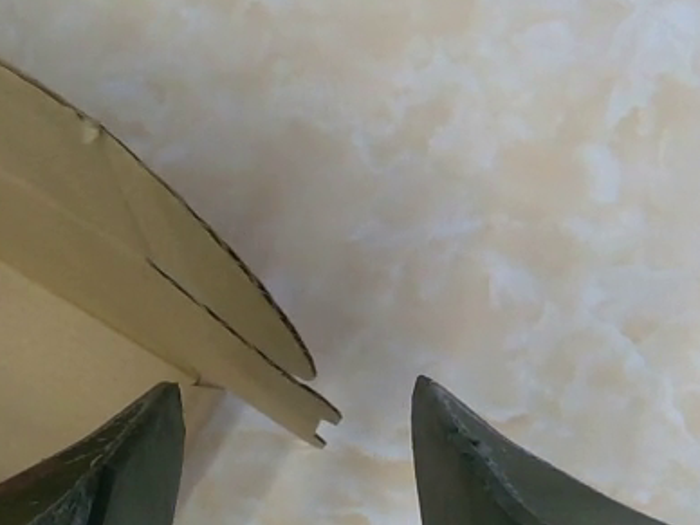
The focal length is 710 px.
Does point x=605, y=42 lie farther from the camera than point x=560, y=486?
Options: Yes | No
Yes
Estimate how far from the lens point x=610, y=311 is.
Options: 6.2 cm | 27.2 cm | 16.6 cm | 10.2 cm
27.2 cm
Quick one: depth of point x=551, y=195?
Options: 28.1 cm | 14.2 cm
28.1 cm
How far from the camera would you say point x=6, y=282 is?
Options: 27.1 cm | 12.9 cm | 6.1 cm | 57.2 cm
27.1 cm
